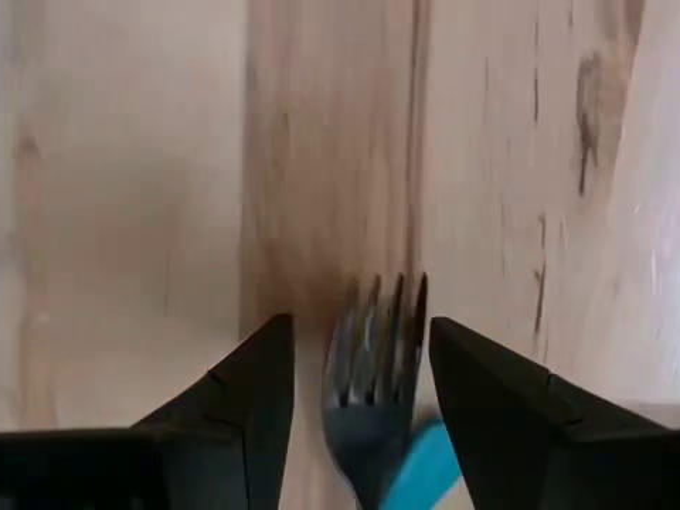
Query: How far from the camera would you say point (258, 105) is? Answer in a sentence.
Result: The camera is separated from point (258, 105) by 4.1 in.
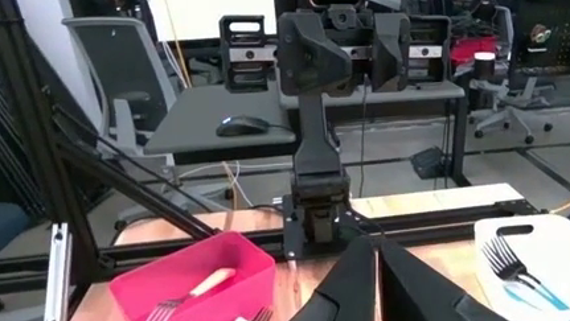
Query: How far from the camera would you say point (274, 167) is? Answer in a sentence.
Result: The camera is separated from point (274, 167) by 125.5 in.
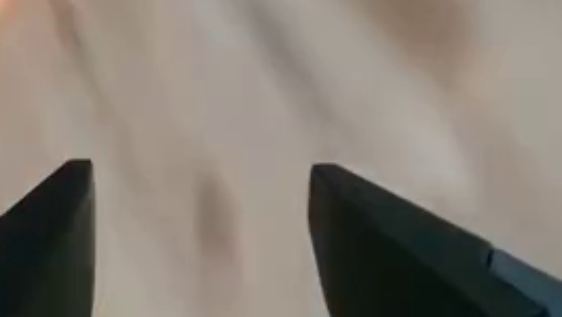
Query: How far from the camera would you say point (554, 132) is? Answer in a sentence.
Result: The camera is separated from point (554, 132) by 11.0 in.
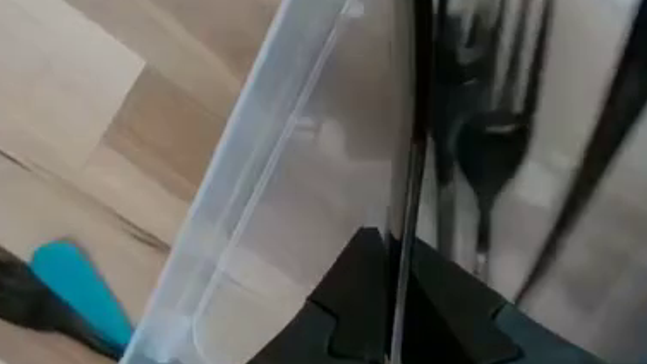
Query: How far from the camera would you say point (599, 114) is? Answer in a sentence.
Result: The camera is separated from point (599, 114) by 6.4 in.
